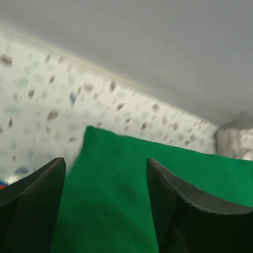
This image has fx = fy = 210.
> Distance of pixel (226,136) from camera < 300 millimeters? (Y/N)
N
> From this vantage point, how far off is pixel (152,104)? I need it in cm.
55.8 centimeters
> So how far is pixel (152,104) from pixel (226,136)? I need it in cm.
25.5 centimeters
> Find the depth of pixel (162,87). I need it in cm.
51.8 centimeters
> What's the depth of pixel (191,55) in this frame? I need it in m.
0.417 meters
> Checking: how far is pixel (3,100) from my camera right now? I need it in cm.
33.2 centimeters
